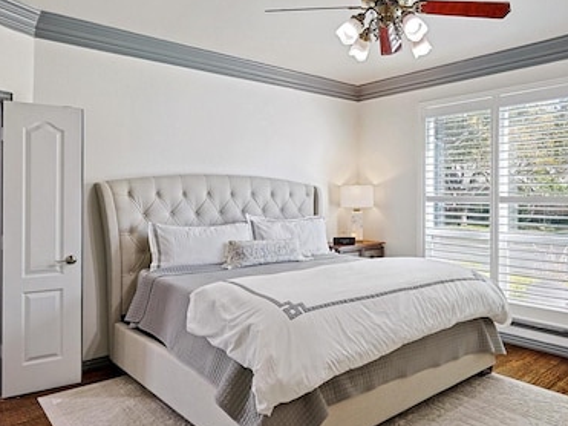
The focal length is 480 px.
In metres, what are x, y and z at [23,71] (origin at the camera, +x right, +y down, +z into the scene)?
(-1.90, -1.06, 3.89)

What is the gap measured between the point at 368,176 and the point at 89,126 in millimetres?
3141

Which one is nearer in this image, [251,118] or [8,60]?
[8,60]

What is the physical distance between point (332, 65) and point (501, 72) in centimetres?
173

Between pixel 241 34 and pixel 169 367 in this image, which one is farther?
pixel 241 34

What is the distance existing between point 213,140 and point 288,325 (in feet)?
9.40

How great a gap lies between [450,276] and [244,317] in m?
1.60

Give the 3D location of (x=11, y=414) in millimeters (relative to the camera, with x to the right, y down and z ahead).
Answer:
(-1738, 1308, 3503)

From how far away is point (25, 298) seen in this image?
3814 mm

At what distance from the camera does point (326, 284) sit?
9.64 feet

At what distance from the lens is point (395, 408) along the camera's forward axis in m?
2.91

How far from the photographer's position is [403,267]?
3444 millimetres

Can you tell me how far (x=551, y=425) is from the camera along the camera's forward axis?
281cm

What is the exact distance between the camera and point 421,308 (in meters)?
2.95

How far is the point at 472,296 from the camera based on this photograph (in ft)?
10.8

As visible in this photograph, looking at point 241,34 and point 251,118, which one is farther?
point 251,118

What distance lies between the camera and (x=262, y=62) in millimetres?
5000

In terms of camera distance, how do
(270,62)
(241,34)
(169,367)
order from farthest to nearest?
(270,62) > (241,34) > (169,367)

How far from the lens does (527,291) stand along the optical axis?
13.6 ft

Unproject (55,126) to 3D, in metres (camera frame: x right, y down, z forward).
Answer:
(-1.66, -0.65, 3.86)

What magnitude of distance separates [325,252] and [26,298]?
8.08 feet

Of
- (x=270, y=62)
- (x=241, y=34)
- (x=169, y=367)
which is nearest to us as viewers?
(x=169, y=367)

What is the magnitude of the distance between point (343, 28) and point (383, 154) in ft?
10.3
